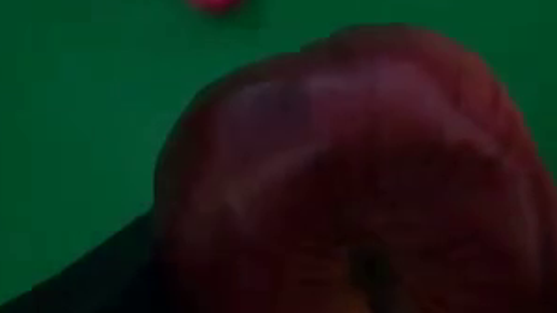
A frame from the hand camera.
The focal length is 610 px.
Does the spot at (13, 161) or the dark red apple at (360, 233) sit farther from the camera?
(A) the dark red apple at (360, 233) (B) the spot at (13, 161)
B
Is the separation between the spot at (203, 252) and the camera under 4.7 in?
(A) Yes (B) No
A
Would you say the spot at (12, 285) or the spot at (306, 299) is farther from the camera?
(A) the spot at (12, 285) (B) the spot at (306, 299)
A
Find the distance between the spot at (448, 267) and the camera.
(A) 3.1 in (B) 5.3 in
A
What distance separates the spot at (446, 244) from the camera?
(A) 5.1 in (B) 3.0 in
B
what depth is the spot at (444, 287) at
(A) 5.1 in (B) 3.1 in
B
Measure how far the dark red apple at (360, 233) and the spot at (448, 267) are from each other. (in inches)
0.5 in
